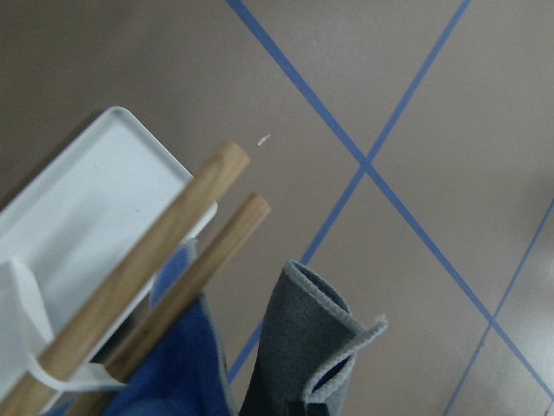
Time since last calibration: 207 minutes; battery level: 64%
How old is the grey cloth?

I can't tell from a photo.

What's the camera's distance to point x=376, y=249? Report lengths in cm.

42.7 centimetres

Find which of the rods at x=159, y=241 and point x=56, y=176 lies farther from the camera.

point x=56, y=176

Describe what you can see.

Two round wooden rods, a white plastic item and some blue and grey cloth are on or above a brownish surface crossed by blue lines.

What's the depth of point x=471, y=196 in this frame? Report lengths in cm.

51.1 centimetres

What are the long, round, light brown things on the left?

Wooden rods.

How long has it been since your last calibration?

207 minutes.

camera to point x=529, y=250 distance pls
Report lengths in cm.

62.1 centimetres

